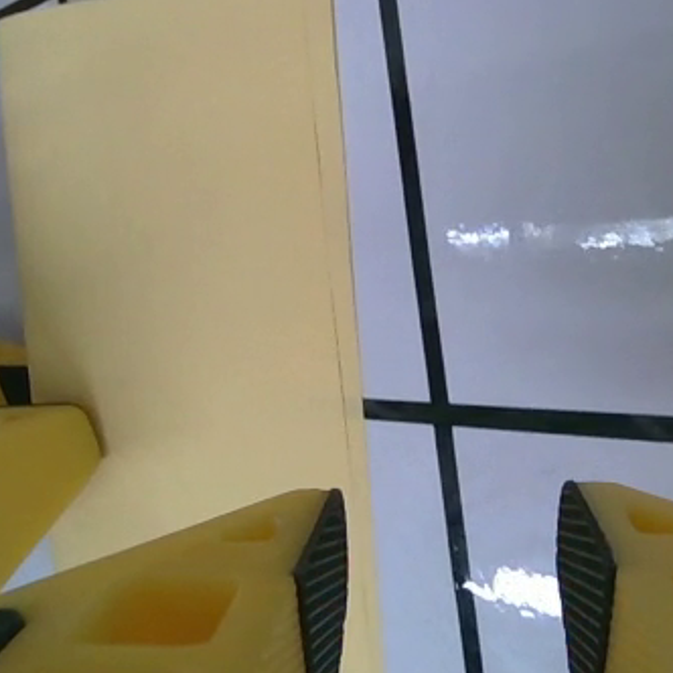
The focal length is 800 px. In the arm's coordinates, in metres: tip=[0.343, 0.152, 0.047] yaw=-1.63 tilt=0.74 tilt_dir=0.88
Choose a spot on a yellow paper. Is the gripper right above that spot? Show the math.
Yellow paper: at (173, 116)
Going straight down, the gripper lands at: (590, 444)
Offset right in the image: about -0.093 m
Offset up in the image: about 0.056 m
Image right, in the arm's axes = (cos(yaw), sin(yaw)) = (cos(-1.63), sin(-1.63)) = (-0.059, -0.998)
Image up, in the arm's axes = (-sin(yaw), cos(yaw)) = (0.998, -0.059)
Move = offset right * image right + offset up * image up = -0.093 * (-0.059, -0.998) + 0.056 * (0.998, -0.059) = (0.061, 0.090) m
Target = tip + move = (0.343, 0.152) + (0.061, 0.090) = (0.404, 0.242) m
Distance to move = sqrt(0.061^2 + 0.090^2) = 0.109 m
Lined up (within 0.02 m)? 0.109 >= 0.02, so no
